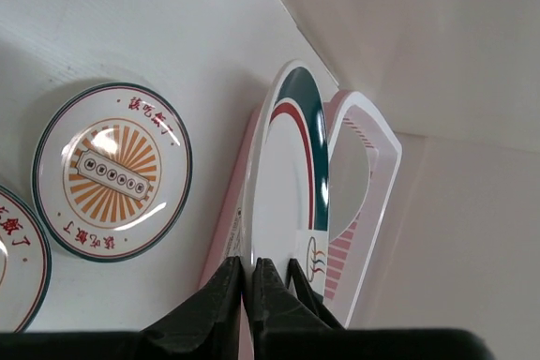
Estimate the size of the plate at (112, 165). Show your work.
Real span ≈ 17.2 cm
Opposite edges: (72, 252), (152, 91)
Span in pixels = sqrt((152 - 72)^2 + (252 - 91)^2) = 180 px
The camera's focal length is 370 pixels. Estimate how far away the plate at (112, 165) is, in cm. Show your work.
Distance from the camera = focal length * real span / span in pixels = 370 * 17.2 / 180 = 35.4 cm
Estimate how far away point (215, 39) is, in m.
0.42
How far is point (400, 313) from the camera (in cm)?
83.6
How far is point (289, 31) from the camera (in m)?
0.54
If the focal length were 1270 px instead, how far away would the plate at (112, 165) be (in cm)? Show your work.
Distance from the camera = focal length * real span / span in pixels = 1270 * 17.2 / 180 = 121.4 cm
